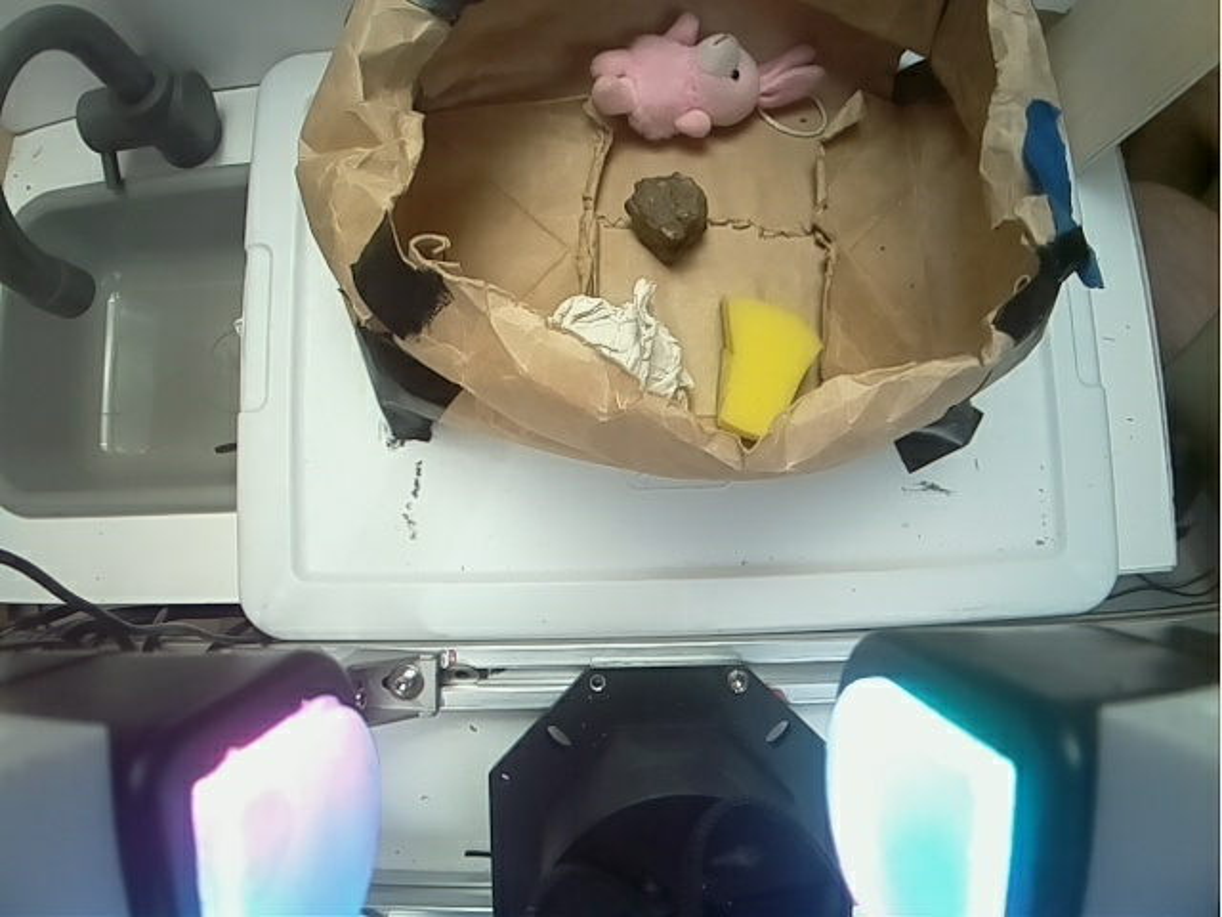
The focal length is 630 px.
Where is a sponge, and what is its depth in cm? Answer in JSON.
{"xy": [764, 363], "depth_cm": 25.8}
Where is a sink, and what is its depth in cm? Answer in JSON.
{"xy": [115, 363], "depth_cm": 37.5}
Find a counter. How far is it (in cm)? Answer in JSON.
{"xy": [575, 553], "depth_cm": 28.6}
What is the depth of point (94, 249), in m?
0.357
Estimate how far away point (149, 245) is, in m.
0.358
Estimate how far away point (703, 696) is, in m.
0.267
